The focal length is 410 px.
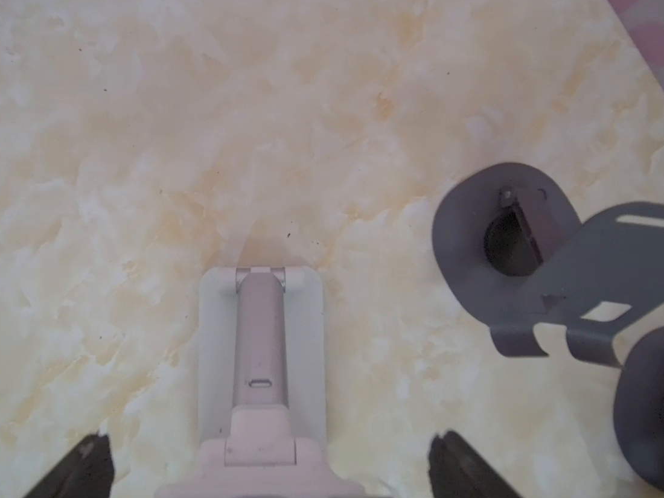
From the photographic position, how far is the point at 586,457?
246 mm

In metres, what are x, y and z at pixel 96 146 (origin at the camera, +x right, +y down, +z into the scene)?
(-0.134, -0.054, 0.210)

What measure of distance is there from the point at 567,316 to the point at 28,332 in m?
0.267

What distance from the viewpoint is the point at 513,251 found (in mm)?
241

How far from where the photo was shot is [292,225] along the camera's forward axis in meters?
0.226

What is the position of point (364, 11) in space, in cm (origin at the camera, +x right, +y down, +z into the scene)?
(1.8, -13.4, 24.2)

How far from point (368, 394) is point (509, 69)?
7.62 inches

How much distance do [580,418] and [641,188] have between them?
127mm

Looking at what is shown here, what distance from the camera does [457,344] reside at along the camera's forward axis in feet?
0.780

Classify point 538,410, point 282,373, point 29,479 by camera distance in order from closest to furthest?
point 282,373 → point 29,479 → point 538,410

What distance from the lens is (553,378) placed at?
0.246 metres

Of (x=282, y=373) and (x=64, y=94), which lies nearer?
(x=282, y=373)

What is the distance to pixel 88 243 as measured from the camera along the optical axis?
0.206 m

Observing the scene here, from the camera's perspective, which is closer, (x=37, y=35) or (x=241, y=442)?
(x=241, y=442)

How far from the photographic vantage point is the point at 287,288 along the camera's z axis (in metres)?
0.202

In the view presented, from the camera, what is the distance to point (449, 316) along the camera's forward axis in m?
0.238

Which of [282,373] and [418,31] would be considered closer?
[282,373]

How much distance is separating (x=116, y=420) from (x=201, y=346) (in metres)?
0.058

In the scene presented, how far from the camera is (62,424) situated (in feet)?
0.652

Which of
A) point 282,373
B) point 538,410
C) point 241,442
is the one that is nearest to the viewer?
point 241,442

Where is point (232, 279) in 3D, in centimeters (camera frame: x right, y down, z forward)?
(-5.2, 1.4, 20.4)

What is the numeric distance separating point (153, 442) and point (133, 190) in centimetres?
12.7

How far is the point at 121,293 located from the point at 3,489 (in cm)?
11.0
